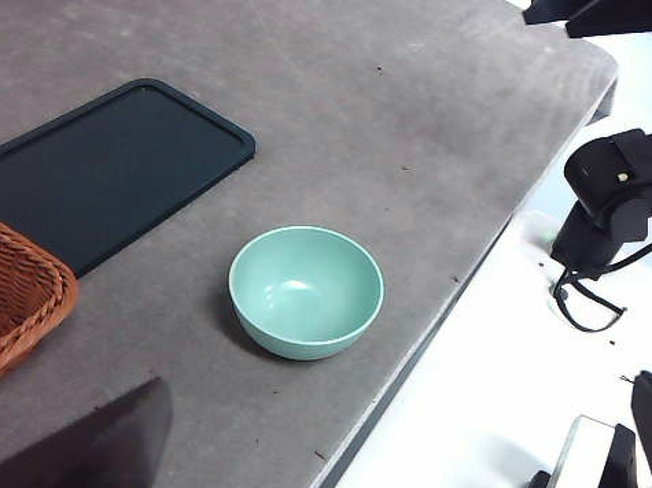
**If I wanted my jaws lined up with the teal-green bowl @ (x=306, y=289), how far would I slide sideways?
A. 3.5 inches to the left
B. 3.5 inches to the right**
A.

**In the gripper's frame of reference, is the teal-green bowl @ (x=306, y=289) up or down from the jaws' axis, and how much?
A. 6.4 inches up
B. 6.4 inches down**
B.

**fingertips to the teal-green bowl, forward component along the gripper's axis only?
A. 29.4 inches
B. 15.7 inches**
B.

